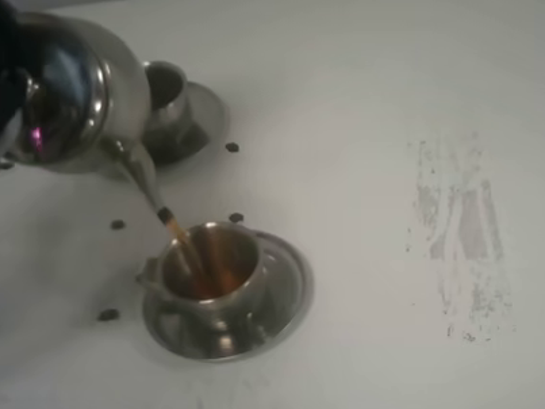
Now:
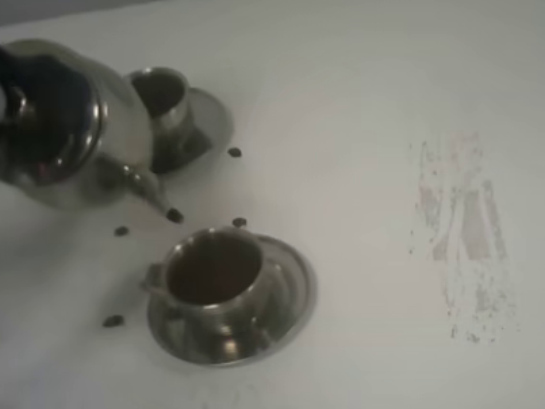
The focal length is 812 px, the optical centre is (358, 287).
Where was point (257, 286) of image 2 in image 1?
[253, 282]
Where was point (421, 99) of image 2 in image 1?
[420, 97]
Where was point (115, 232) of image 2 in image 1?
[112, 225]
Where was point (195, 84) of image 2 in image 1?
[193, 78]
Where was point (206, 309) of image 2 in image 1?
[201, 304]
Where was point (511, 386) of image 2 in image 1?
[507, 386]
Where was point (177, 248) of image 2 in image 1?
[174, 242]
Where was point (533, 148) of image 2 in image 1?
[531, 148]
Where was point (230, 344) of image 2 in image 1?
[226, 340]
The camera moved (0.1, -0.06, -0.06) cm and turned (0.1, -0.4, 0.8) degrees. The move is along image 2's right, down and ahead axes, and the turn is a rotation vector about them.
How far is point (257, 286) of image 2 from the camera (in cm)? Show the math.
Same point in image 1: (253, 282)
Lens distortion: small
With the camera's turn undone = (253, 282) rotated by (-0.1, 0.4, -0.8) degrees = (259, 285)
Disparity in x = 259 - 257 = 2 px, too small to triangulate
Depth ≈ 43.5 cm
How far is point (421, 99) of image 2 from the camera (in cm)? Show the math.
Same point in image 1: (420, 97)
Lens distortion: small
With the camera's turn undone = (420, 97) rotated by (-0.1, 0.4, -0.8) degrees = (423, 98)
Disparity in x = 423 - 421 = 2 px, too small to triangulate
Depth ≈ 57.0 cm
